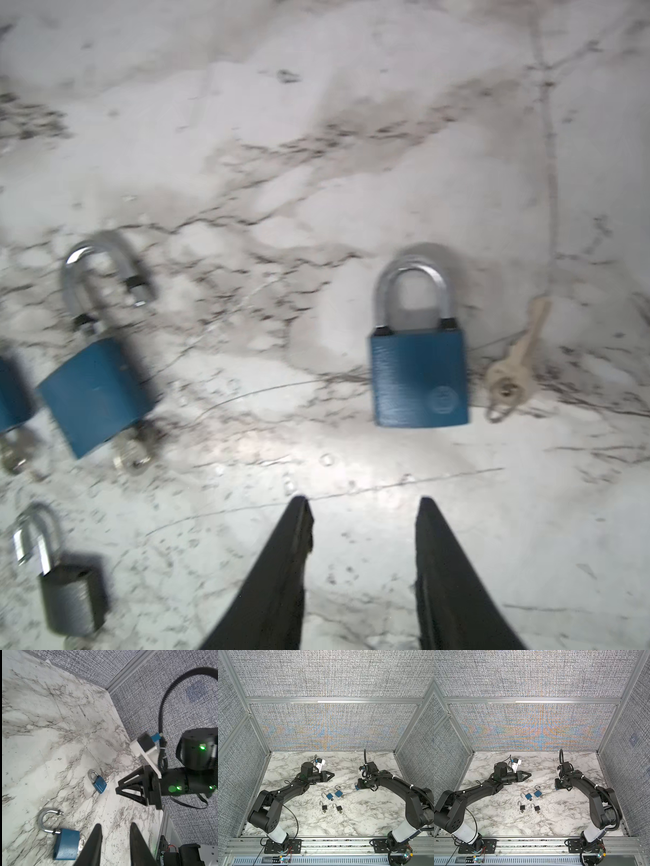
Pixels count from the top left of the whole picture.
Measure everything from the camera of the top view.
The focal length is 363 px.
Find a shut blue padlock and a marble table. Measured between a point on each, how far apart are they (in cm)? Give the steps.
Shut blue padlock: pixel (419, 376), depth ≈ 13.7 cm
Marble table: pixel (647, 169), depth ≈ 12.9 cm
Offset across the image ≈ 10.6 cm
Depth offset = 13.7 − 12.9 = 0.8 cm
Straight-line distance = √(offset across the image² + depth offset²) = √(10.6² + 0.8²) = 10.6 cm
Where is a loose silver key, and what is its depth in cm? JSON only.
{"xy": [513, 365], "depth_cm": 14.4}
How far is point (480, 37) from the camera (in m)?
0.135
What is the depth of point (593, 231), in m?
0.134
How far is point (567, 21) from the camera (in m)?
0.129
